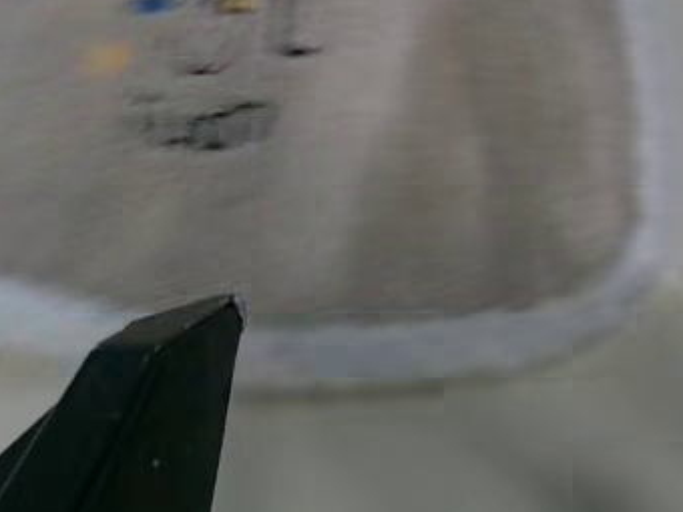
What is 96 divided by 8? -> 96 divided by 8 is 12.
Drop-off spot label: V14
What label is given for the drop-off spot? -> The drop-off spot is labelled V14.
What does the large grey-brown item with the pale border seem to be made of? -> Some kind of fabric
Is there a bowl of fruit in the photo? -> No, there is no bowl of fruit in view.
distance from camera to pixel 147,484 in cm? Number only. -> 7.2
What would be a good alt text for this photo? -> A dark gripper finger reaches over a blurry grey-brown item with a pale rounded border.
